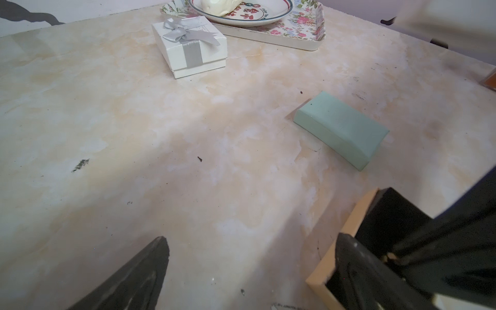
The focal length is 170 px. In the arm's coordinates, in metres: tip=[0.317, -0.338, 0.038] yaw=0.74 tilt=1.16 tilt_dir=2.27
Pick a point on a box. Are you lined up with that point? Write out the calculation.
Box: pixel (212, 53)
Spot straight below the gripper: (247, 256)
Offset right in the image ~ -0.047 m
Offset up in the image ~ 0.207 m
Image right, in the arm's axes = (cos(yaw), sin(yaw)) = (cos(0.74), sin(0.74)) = (0.738, 0.674)
Image up, in the arm's axes = (-sin(yaw), cos(yaw)) = (-0.674, 0.738)
Move = offset right * image right + offset up * image up = -0.047 * (0.738, 0.674) + 0.207 * (-0.674, 0.738) = (-0.174, 0.121) m
Goal = tip + move = (0.317, -0.338) + (-0.174, 0.121) = (0.143, -0.217) m
Length of the move = sqrt((-0.174)**2 + 0.121**2) = 0.212 m
Lined up (within 0.02 m)? 0.212 >= 0.02, so no
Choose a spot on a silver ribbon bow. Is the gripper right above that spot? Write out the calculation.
Silver ribbon bow: pixel (188, 37)
Spot straight below the gripper: (247, 256)
Offset right in the image ~ -0.074 m
Offset up in the image ~ 0.204 m
Image right, in the arm's axes = (cos(yaw), sin(yaw)) = (cos(0.74), sin(0.74)) = (0.738, 0.674)
Image up, in the arm's axes = (-sin(yaw), cos(yaw)) = (-0.674, 0.738)
Move = offset right * image right + offset up * image up = -0.074 * (0.738, 0.674) + 0.204 * (-0.674, 0.738) = (-0.192, 0.101) m
Goal = tip + move = (0.317, -0.338) + (-0.192, 0.101) = (0.125, -0.237) m
Length of the move = sqrt((-0.192)**2 + 0.101**2) = 0.217 m
Lined up (within 0.02 m)? 0.217 >= 0.02, so no
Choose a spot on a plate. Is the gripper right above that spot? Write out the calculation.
Plate: pixel (255, 13)
Spot straight below the gripper: (247, 256)
Offset right in the image ~ 0.014 m
Offset up in the image ~ 0.395 m
Image right, in the arm's axes = (cos(yaw), sin(yaw)) = (cos(0.74), sin(0.74)) = (0.738, 0.674)
Image up, in the arm's axes = (-sin(yaw), cos(yaw)) = (-0.674, 0.738)
Move = offset right * image right + offset up * image up = 0.014 * (0.738, 0.674) + 0.395 * (-0.674, 0.738) = (-0.256, 0.301) m
Goal = tip + move = (0.317, -0.338) + (-0.256, 0.301) = (0.061, -0.037) m
Length of the move = sqrt((-0.256)**2 + 0.301**2) = 0.395 m
Lined up (within 0.02 m)? 0.395 >= 0.02, so no
